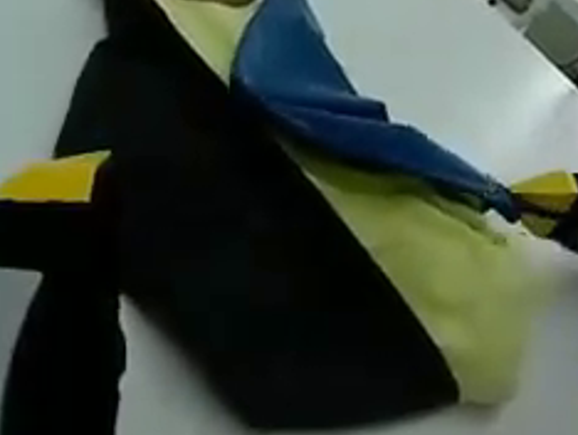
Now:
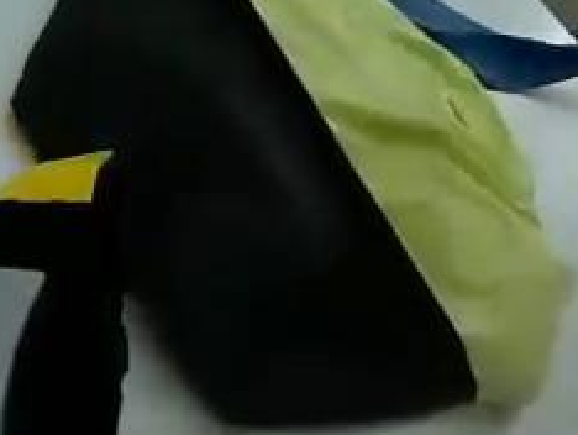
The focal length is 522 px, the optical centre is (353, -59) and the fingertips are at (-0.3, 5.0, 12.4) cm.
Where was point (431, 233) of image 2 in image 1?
[405, 260]
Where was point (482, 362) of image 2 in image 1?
[463, 371]
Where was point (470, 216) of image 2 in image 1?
[440, 244]
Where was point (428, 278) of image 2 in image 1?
[407, 297]
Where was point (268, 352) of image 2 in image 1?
[268, 359]
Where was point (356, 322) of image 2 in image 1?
[342, 334]
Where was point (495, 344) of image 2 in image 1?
[472, 356]
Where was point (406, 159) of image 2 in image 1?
[378, 199]
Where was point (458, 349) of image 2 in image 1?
[439, 360]
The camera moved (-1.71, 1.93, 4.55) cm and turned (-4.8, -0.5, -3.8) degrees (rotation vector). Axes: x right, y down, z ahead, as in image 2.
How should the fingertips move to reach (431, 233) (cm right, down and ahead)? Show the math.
Match in image 1: (405, 260)
Lens distortion: too large to triangulate
Depth ~ 22.3 cm
Right of the camera ~ 3.8 cm
Down from the camera ~ 14.2 cm
From the fingertips = (right, down, depth) - fingertips = (3.8, 14.2, 22.3) - (-0.3, 5.0, 12.4) = (4.1, 9.2, 9.9) cm
Between the fingers? no
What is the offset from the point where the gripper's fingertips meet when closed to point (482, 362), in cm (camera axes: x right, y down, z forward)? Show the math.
Match in image 1: (463, 371)
Lens distortion: too large to triangulate
Depth ~ 15.8 cm
Right of the camera ~ 5.4 cm
Down from the camera ~ 17.4 cm
From the fingertips = (right, down, depth) - fingertips = (5.4, 17.4, 15.8) - (-0.3, 5.0, 12.4) = (5.7, 12.4, 3.4) cm
Between the fingers? no
